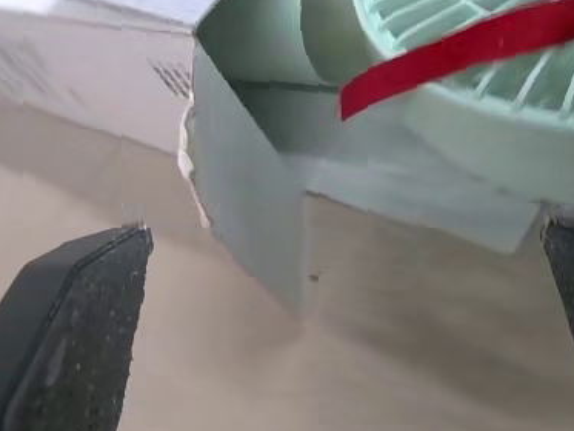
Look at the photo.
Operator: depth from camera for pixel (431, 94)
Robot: Pixel (431, 94) sits about 12.8 centimeters away.
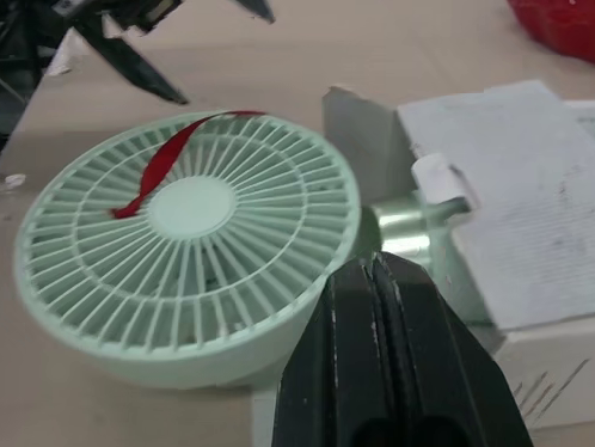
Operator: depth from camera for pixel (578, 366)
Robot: Pixel (578, 366) sits about 16.3 centimeters away.
